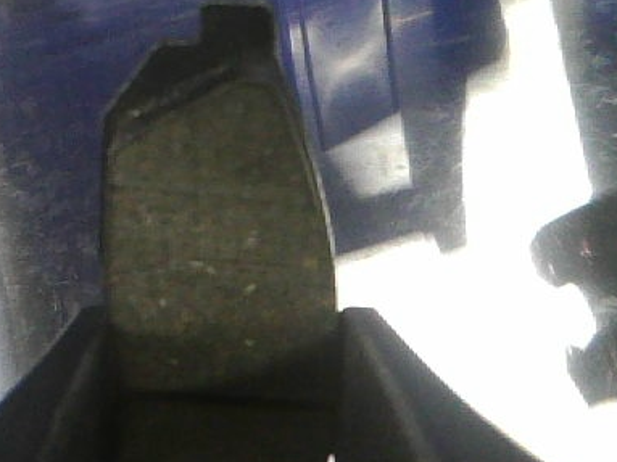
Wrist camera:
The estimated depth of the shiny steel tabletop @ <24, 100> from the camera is 459 millimeters.
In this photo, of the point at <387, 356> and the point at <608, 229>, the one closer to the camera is the point at <387, 356>.
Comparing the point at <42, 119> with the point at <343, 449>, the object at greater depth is the point at <42, 119>.
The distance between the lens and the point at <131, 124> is 102 millimeters.
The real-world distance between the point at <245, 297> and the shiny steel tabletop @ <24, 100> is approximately 396 millimeters.
